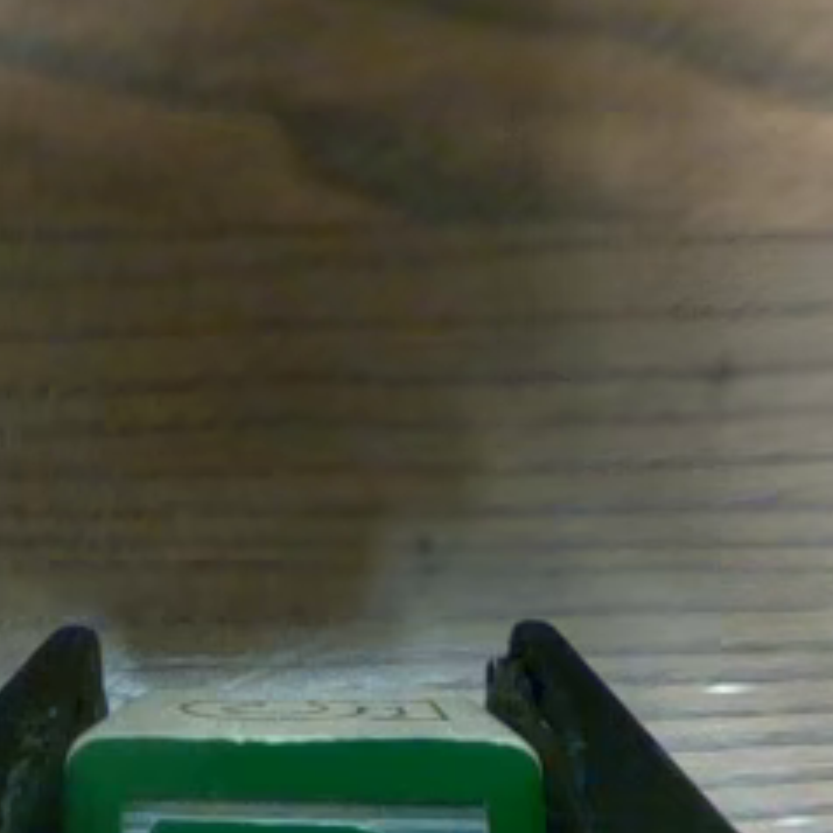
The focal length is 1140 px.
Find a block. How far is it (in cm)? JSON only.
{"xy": [299, 813], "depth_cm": 7.0}
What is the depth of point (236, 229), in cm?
12.0
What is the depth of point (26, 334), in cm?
11.8
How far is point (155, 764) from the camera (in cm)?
7.0
